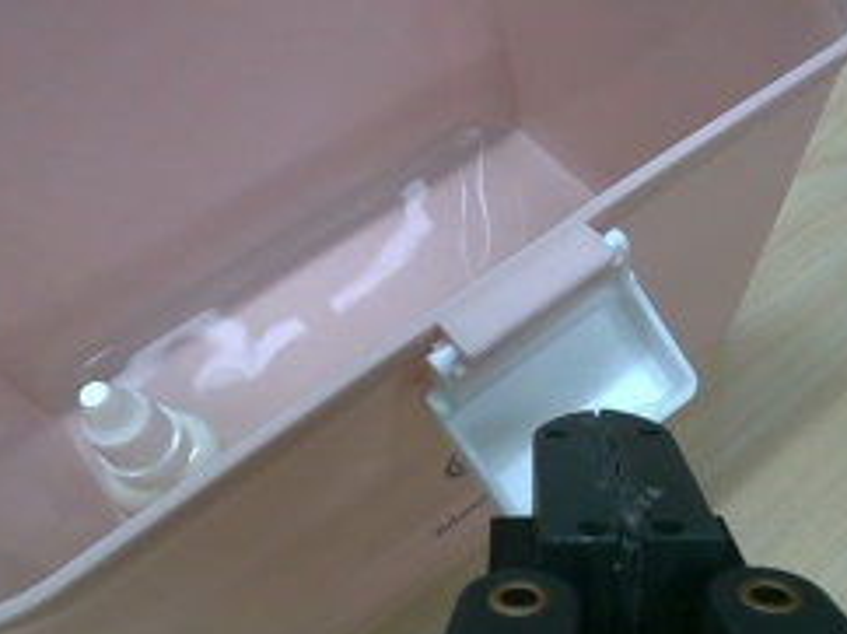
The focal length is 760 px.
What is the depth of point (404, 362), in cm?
12.6
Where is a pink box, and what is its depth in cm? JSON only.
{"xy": [218, 204], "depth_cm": 26.7}
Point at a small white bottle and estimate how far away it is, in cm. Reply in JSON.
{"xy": [155, 446], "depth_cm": 18.0}
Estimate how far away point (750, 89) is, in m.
0.199
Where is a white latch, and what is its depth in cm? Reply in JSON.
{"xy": [589, 359], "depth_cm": 14.4}
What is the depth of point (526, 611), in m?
0.070
